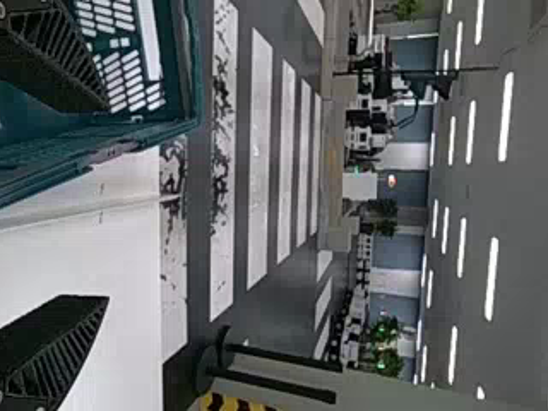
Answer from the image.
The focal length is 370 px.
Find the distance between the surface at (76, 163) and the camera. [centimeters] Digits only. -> 25
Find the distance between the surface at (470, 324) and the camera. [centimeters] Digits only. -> 703
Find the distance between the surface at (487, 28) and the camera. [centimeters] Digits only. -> 704
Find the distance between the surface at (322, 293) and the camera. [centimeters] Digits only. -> 761
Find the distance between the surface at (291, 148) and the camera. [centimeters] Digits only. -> 450
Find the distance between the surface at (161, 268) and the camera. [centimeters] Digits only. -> 196
